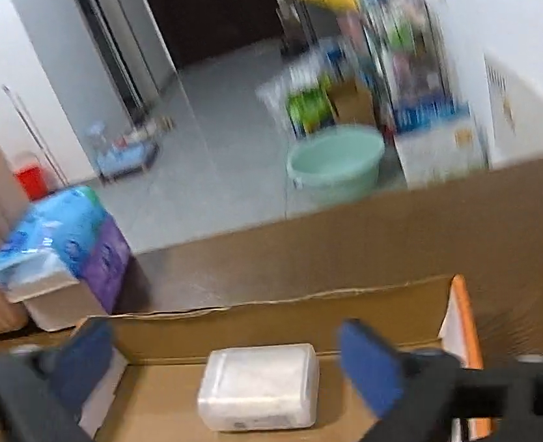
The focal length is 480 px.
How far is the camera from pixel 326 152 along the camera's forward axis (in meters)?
2.064

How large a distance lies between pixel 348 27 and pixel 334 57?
0.201m

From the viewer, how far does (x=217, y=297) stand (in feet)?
1.674

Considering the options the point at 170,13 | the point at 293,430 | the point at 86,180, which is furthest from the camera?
the point at 170,13

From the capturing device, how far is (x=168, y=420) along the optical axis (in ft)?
1.272

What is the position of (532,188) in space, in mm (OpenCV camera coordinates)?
(294, -35, 488)

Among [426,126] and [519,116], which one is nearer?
[519,116]

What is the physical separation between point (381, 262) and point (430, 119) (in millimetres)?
1382

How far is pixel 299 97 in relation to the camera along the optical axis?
2.490 metres

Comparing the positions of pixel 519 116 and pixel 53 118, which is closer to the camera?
pixel 519 116

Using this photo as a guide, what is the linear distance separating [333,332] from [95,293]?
27.4cm

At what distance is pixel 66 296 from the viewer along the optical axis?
1.640ft

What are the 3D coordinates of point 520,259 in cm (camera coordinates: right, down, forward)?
(23.6, 3.6, 41.4)

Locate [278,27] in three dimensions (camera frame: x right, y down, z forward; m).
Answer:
(0.090, -1.883, 4.466)

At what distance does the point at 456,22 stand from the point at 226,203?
4.416 feet

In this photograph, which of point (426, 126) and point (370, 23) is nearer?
point (426, 126)

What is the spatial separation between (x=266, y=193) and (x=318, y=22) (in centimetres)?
124.6

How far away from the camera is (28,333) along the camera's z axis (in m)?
0.550

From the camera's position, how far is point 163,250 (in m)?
0.620

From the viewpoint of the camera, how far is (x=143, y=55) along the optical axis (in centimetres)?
403.2

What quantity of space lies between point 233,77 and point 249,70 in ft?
0.487

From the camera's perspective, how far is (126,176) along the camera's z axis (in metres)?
2.983

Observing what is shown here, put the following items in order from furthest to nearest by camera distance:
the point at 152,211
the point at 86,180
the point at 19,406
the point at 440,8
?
the point at 86,180
the point at 152,211
the point at 440,8
the point at 19,406
